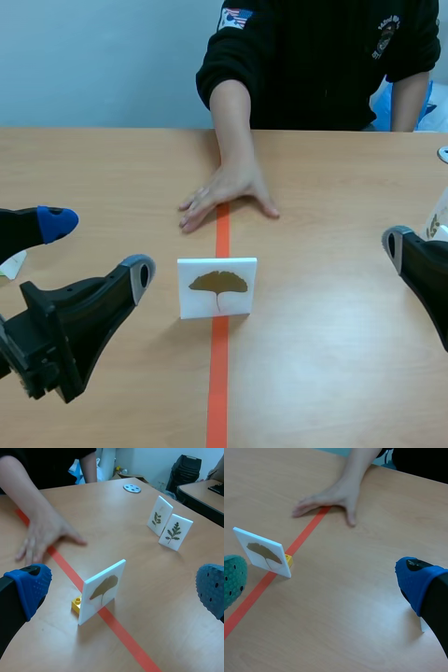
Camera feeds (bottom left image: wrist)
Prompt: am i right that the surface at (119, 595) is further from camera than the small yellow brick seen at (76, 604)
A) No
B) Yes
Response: B

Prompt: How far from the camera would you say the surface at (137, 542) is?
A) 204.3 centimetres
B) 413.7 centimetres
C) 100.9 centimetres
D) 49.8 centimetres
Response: D

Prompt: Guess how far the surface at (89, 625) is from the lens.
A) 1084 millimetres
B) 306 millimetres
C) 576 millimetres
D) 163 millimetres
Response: B

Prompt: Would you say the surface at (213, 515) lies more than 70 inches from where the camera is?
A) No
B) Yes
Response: A

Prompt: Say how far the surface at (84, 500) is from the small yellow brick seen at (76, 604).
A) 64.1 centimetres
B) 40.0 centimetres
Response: B

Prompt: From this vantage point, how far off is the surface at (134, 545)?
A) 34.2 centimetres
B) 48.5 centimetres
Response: B

